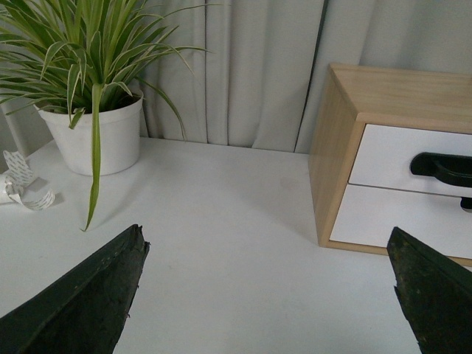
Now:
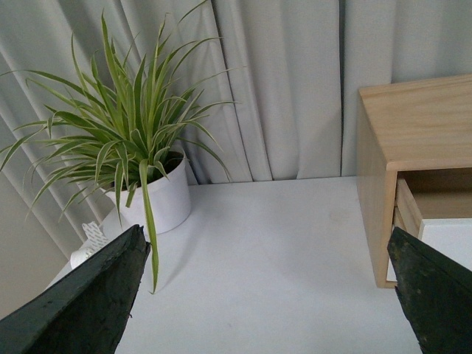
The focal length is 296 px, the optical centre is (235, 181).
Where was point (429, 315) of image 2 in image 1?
on the gripper
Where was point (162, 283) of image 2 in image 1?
[97, 222]
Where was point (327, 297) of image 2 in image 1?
[272, 250]
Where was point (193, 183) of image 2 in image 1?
[143, 134]
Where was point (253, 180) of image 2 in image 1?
[208, 142]
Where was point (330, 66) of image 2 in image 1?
[308, 34]
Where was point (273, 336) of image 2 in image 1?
[214, 280]
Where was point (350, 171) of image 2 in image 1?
[304, 149]
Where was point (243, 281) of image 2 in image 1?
[188, 229]
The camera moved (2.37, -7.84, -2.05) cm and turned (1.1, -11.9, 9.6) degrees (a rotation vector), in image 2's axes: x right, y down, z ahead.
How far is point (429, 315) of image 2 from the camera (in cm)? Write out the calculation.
Same point in image 1: it moves with the camera, so can't triangulate
Estimated depth: about 7.9 cm
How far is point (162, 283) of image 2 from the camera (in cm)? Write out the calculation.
Same point in image 1: (97, 222)
Lens distortion: small
Without the rotation = (97, 222) rotated by (-1.1, 11.9, -9.6) degrees = (174, 241)
Parallax in y = 241 - 283 = -42 px
Pixels from centre = 241 - 181 = 60 px
Depth = (focal length * move down - pixels from centre * move ahead) / parallax = (296 * (-7.84) - 60 * (-2.05)) / (-42) = (-2320.64 - (-123)) / (-42) = -2197.64 / (-42) = 52.3 cm
